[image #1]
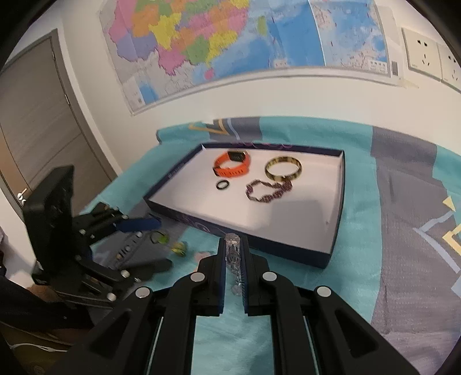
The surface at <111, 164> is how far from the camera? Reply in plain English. It's 122.7 centimeters away.
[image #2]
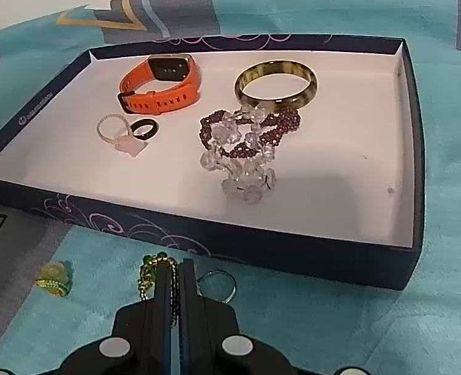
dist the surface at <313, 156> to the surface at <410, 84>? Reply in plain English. I'd say 8.1 centimeters.
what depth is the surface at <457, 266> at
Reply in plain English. Close to 15.4 centimeters.
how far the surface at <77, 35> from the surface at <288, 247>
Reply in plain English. Around 44.8 centimeters, point to point.
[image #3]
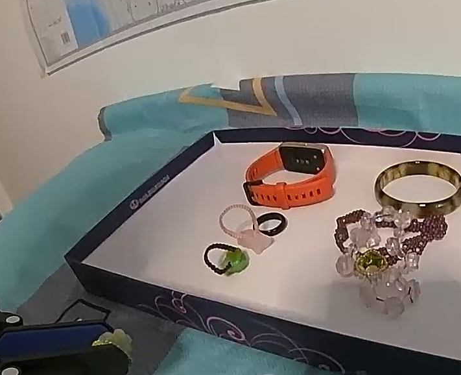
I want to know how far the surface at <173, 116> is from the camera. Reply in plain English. Looks like 54.4 centimeters.
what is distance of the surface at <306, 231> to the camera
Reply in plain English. Estimated at 24.6 centimeters.
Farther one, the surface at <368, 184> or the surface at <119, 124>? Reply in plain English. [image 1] The surface at <119, 124> sits farther back.
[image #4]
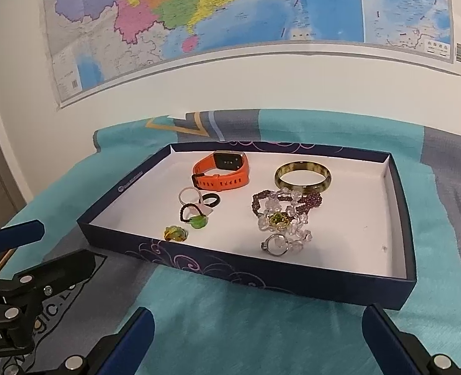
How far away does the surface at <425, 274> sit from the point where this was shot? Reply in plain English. It's 14.2 centimeters away.
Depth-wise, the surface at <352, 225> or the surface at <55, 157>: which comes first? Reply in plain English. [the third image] The surface at <352, 225> is nearer the lens.
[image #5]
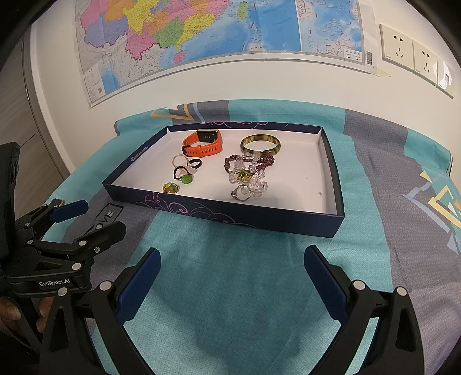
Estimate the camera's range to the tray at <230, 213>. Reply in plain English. It's 15.7 centimeters away.
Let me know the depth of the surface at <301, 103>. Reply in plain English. 30.5 centimeters, roughly.
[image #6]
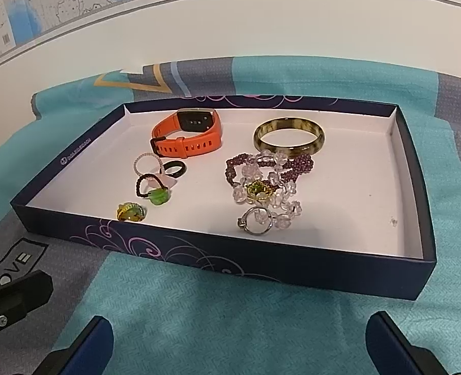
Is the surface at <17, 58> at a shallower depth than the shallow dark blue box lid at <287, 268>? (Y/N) N
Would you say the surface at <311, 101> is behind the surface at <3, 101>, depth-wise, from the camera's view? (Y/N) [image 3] N
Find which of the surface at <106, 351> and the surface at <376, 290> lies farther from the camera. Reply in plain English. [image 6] The surface at <376, 290>, by depth.
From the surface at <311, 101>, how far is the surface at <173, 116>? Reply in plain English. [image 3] The distance is about 20.9 centimeters.
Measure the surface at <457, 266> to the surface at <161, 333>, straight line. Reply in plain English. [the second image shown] ~14.3 centimeters
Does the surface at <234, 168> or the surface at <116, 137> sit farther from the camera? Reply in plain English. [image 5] That's the surface at <116, 137>.
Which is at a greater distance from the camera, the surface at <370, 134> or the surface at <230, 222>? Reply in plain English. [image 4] The surface at <370, 134> is the more distant one.
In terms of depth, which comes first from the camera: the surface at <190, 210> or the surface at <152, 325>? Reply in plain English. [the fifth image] It looks like the surface at <152, 325> is nearer.
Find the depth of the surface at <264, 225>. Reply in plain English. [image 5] I'd estimate 15.5 centimeters.
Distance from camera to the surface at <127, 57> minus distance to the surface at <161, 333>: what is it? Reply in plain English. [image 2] 25.2 centimeters behind.
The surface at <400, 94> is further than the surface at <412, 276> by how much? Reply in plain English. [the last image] 19.3 centimeters farther.
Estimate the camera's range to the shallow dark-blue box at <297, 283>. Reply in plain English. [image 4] Depth: 14.6 centimeters.
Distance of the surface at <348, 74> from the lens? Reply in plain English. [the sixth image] That's 33.3 centimeters.
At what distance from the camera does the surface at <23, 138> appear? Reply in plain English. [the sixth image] Estimated at 44.5 centimeters.
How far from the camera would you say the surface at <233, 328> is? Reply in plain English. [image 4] Close to 14.3 centimeters.
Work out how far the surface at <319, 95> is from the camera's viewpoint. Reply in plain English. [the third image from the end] 35.7 centimeters, roughly.
